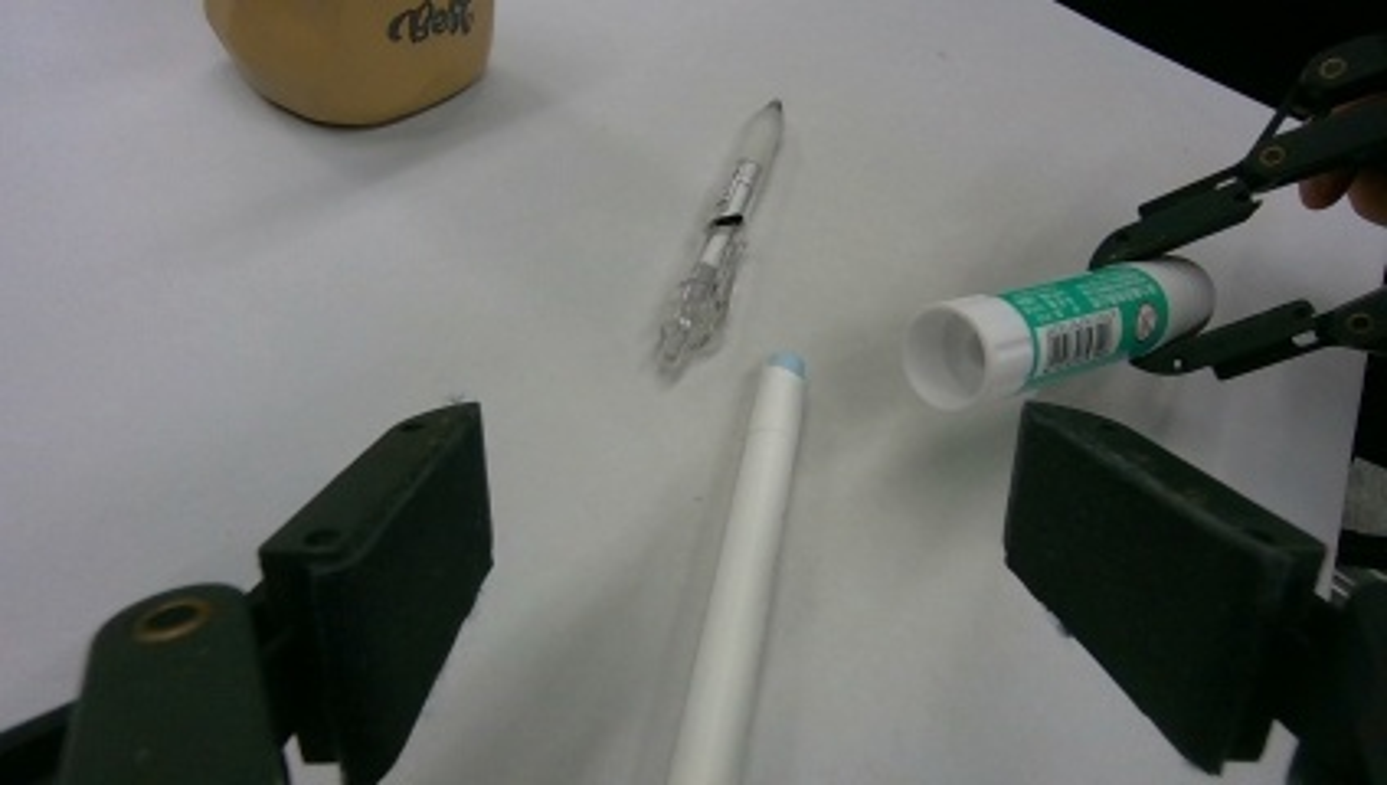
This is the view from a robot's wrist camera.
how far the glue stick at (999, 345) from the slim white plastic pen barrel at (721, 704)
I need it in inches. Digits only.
4
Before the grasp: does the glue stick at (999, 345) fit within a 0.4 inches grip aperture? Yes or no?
No.
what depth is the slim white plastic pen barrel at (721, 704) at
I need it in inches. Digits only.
5
